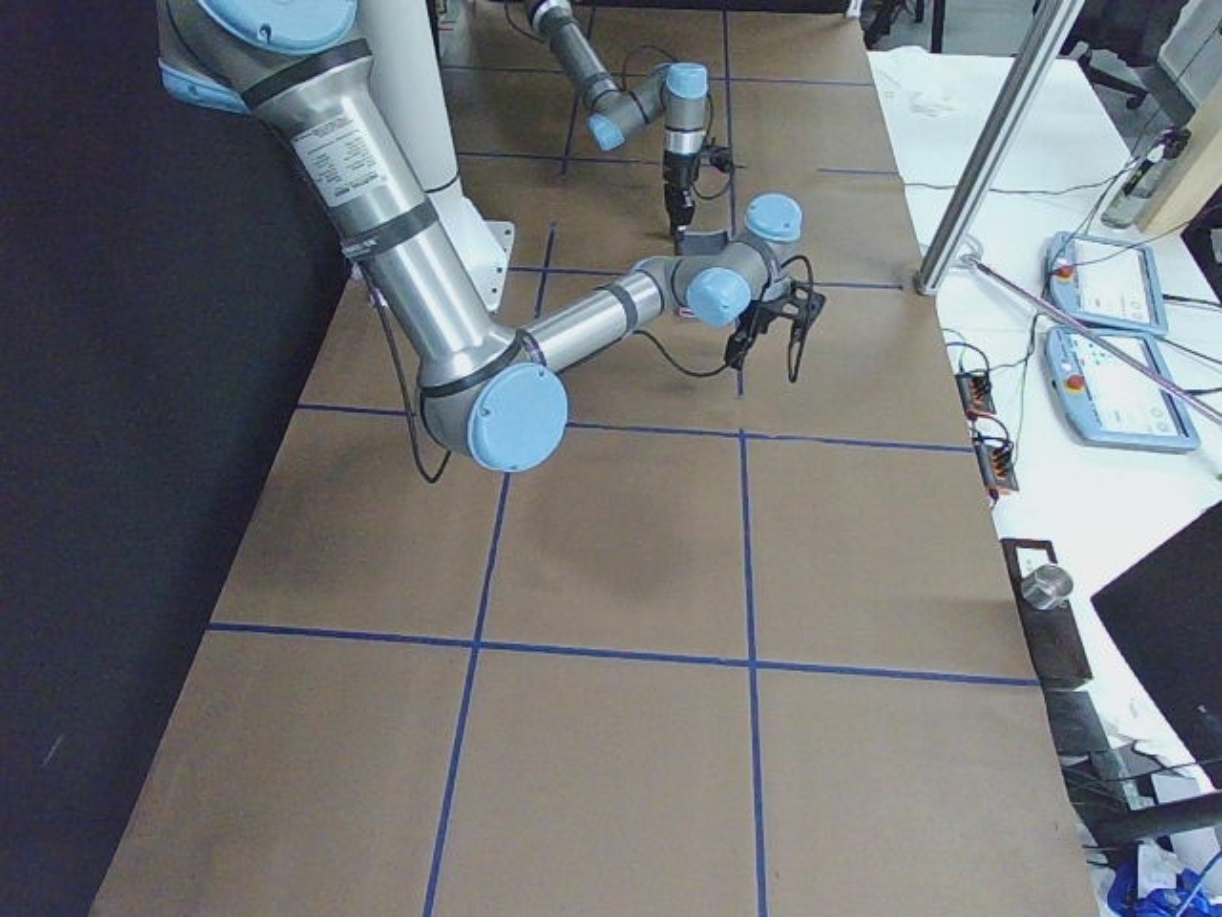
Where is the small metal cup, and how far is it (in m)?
(1049, 587), 1.083 m
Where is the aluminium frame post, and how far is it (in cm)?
(1045, 37), 102.5 cm
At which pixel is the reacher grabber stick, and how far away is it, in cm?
(970, 251), 166.0 cm
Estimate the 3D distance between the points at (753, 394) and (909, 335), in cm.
35.7
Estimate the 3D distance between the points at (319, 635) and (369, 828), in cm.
27.8
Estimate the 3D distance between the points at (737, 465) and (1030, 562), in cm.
48.7
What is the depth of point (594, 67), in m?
1.460
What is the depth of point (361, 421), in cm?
125.3
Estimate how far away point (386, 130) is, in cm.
61.8
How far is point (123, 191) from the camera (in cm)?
89.0
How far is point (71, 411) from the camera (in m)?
0.842
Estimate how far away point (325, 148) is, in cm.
59.8
